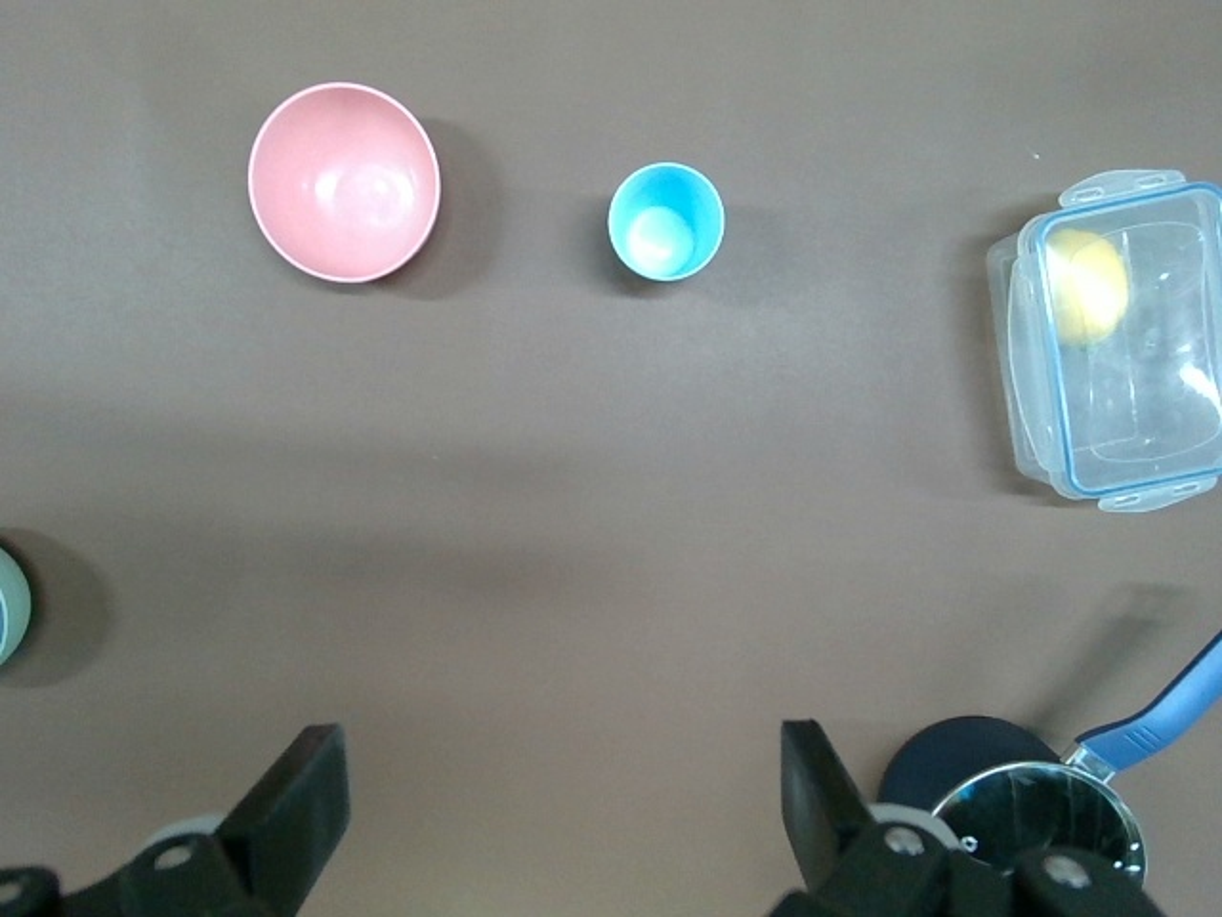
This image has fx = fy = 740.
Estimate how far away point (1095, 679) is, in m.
0.605
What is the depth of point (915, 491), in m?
0.585
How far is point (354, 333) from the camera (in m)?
0.574
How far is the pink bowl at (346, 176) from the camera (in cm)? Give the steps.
Real span: about 13.8 cm
Edge pixels: (344, 83), (344, 281)
Span in pixels = 281 - 83 = 198 px
Distance = focal length * real span / span in pixels = 740 * 13.8 / 198 = 51.6 cm
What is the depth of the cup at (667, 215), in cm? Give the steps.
Real span: about 8.4 cm
Edge pixels: (667, 163), (667, 279)
Span in pixels = 279 - 163 = 116 px
Distance = focal length * real span / span in pixels = 740 * 8.4 / 116 = 53.6 cm
